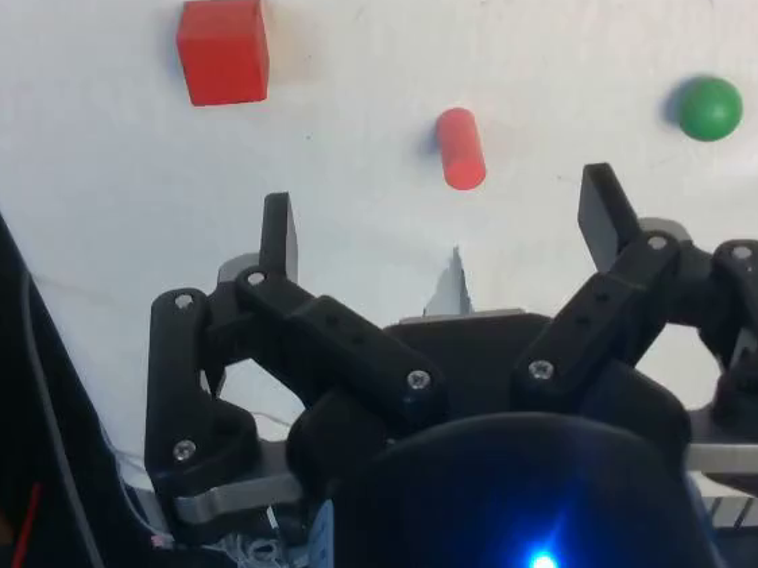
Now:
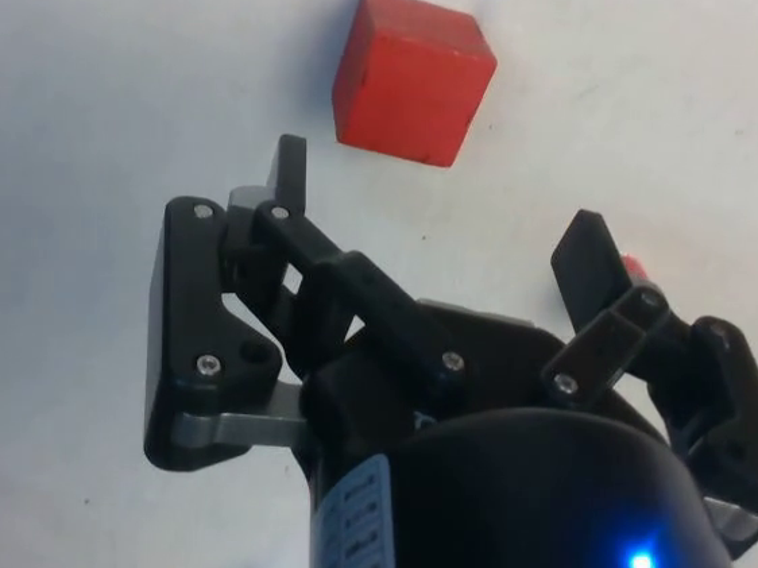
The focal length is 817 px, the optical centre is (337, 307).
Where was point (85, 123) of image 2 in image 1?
[76, 132]
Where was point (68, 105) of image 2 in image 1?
[62, 125]
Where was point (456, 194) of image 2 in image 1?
[313, 104]
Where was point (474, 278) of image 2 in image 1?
[356, 154]
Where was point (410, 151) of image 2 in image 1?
[237, 99]
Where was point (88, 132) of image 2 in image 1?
[80, 136]
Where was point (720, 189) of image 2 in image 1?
[493, 43]
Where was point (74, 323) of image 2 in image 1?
[128, 250]
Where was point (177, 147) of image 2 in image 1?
[131, 129]
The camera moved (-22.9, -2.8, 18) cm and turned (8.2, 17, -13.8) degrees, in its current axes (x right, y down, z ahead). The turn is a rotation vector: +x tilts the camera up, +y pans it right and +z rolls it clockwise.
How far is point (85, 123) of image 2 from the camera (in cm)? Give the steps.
Match in image 1: (76, 132)
Lens distortion: small
Corrected for the turn = (76, 132) rotated by (-8.2, -17, 13.8) degrees = (-170, 140)
Disparity in x = -170 − 85 = -255 px
Pixels from centre = -170 − 337 = -507 px
Depth = (focal length × move right − pixels from centre × move ahead) ÷ disparity = (817 × (-22.9) − (-507) × 18) ÷ (-255) = (-18709.3 − (-9126)) ÷ (-255) = -9583.3 ÷ (-255) = 37.6 cm
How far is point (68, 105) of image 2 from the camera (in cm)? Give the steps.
Match in image 1: (62, 125)
Lens distortion: small
Corrected for the turn = (62, 125) rotated by (-8.2, -17, 13.8) degrees = (-184, 128)
Disparity in x = -184 − 68 = -252 px
Pixels from centre = -184 − 337 = -521 px
Depth = (focal length × move right − pixels from centre × move ahead) ÷ disparity = (817 × (-22.9) − (-521) × 18) ÷ (-252) = (-18709.3 − (-9378)) ÷ (-252) = -9331.3 ÷ (-252) = 37.0 cm
